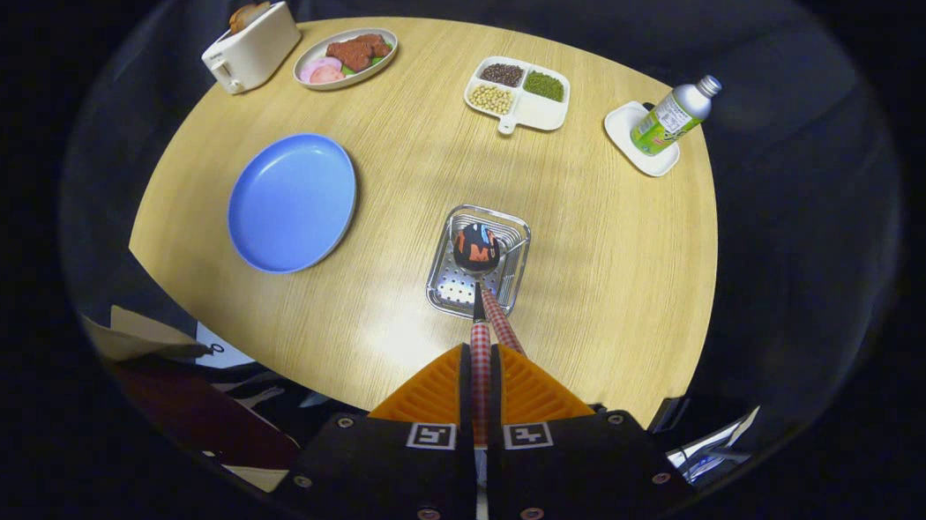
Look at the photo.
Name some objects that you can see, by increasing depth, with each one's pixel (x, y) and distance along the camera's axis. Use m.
- green bottle: [688, 105]; 0.257 m
- blue plate: [294, 203]; 0.322 m
- brown meat: [354, 55]; 0.376 m
- white divided tray: [532, 110]; 0.380 m
- white divided tray: [618, 124]; 0.398 m

